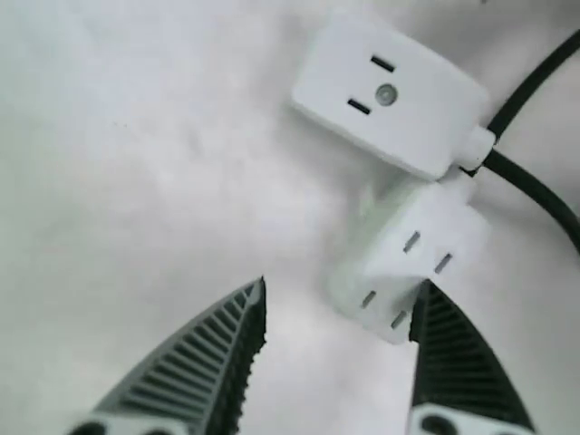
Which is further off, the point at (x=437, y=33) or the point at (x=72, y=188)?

The point at (x=72, y=188)

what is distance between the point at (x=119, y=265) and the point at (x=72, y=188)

2.9 cm

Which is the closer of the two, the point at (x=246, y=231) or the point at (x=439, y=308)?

The point at (x=439, y=308)

